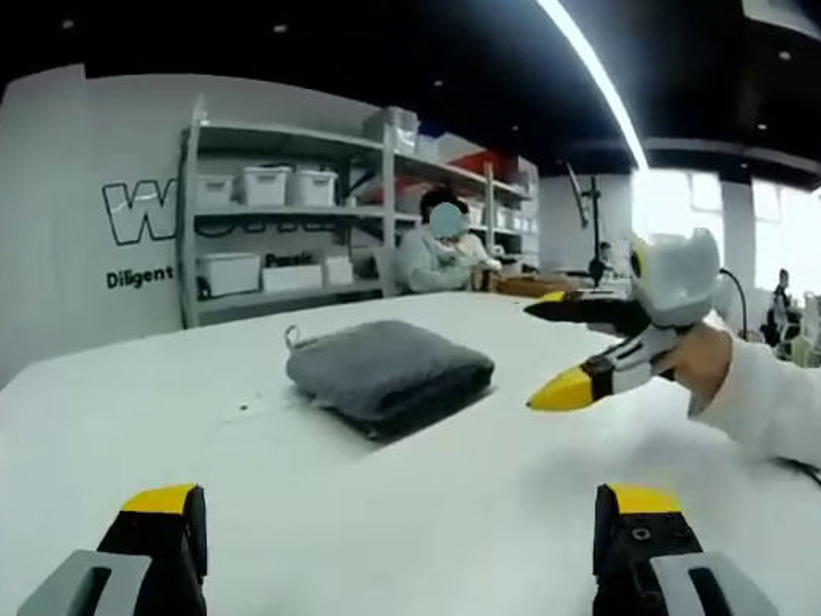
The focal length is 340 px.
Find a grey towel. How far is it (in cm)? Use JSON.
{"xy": [393, 378], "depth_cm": 29.0}
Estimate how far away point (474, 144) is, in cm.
428.3
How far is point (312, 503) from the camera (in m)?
0.20
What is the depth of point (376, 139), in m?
2.61
